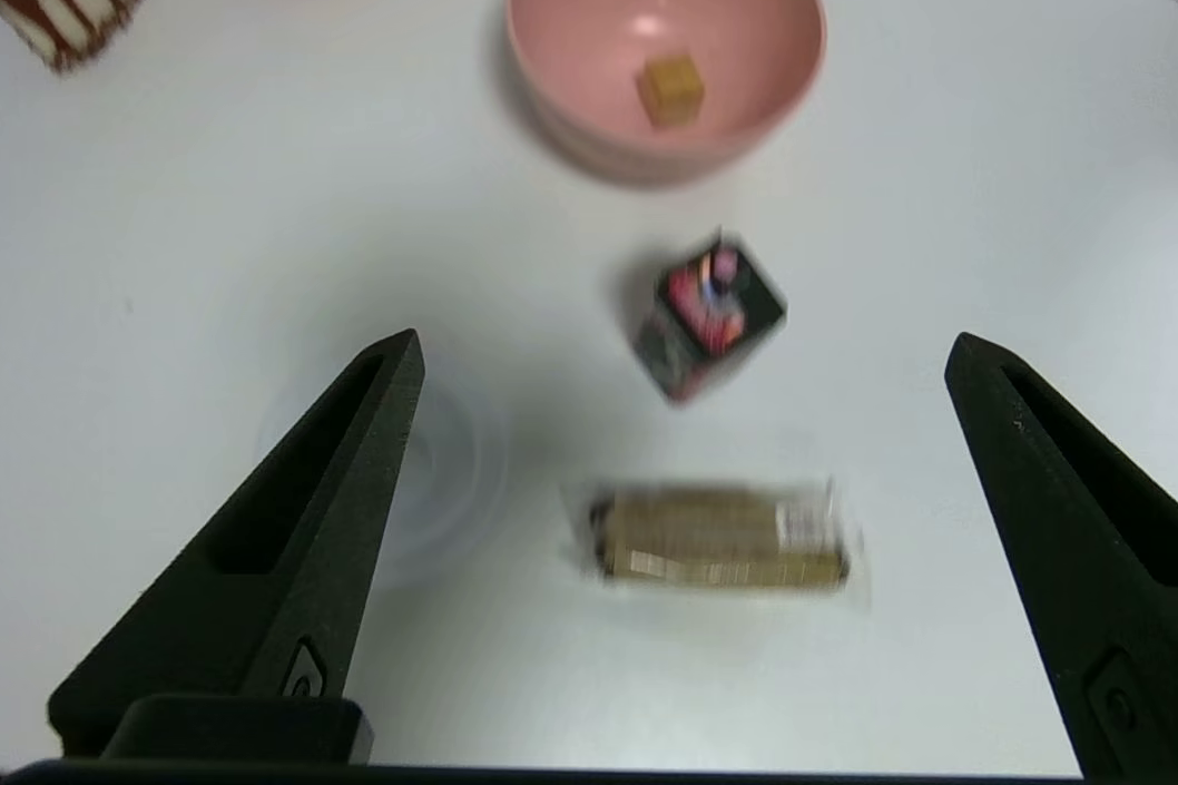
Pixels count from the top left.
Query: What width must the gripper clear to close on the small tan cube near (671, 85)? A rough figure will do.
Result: ~3 centimeters
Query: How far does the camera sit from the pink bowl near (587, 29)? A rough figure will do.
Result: ~39 centimeters
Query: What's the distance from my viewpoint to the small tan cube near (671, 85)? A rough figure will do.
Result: ~38 centimeters
